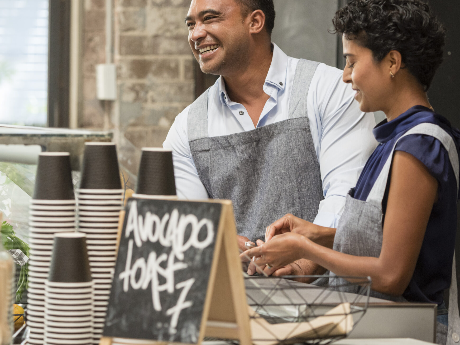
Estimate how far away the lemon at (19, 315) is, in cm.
348.3
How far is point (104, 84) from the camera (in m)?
7.772
